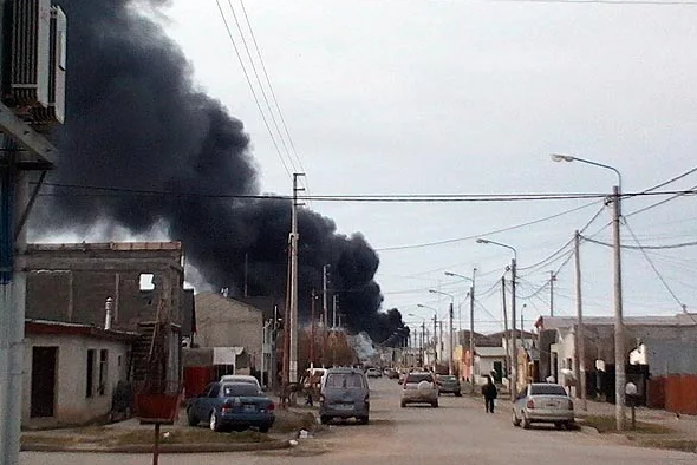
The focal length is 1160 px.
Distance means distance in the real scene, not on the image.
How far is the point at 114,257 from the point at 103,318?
4492mm

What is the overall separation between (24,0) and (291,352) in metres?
35.4

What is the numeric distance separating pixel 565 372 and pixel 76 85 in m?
29.8

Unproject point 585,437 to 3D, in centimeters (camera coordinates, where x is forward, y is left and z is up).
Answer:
(3370, -686, -594)

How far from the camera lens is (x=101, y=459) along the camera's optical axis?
2375 cm

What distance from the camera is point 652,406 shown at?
5243 centimetres

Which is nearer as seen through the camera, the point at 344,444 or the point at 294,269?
the point at 344,444

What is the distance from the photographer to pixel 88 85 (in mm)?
61293

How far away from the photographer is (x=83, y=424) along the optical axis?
3426 centimetres

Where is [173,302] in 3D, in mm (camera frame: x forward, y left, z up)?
(48732, 7355, -2947)

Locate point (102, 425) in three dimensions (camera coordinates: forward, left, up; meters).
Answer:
(34.60, 7.33, -5.75)

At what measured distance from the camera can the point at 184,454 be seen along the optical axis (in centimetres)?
2557

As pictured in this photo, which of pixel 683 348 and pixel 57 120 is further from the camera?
pixel 683 348

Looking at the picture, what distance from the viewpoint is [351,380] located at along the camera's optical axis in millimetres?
39370

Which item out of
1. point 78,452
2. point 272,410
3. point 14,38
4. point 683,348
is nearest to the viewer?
point 14,38

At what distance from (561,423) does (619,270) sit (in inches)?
223

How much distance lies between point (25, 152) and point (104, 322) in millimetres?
35891

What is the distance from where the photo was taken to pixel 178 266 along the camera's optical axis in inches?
2012

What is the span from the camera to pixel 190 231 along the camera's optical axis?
76542mm

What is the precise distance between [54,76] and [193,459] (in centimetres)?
1297

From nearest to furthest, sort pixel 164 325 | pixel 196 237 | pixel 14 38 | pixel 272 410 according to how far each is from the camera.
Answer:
pixel 14 38 → pixel 272 410 → pixel 164 325 → pixel 196 237

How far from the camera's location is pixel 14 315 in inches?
521

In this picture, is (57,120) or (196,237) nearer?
(57,120)
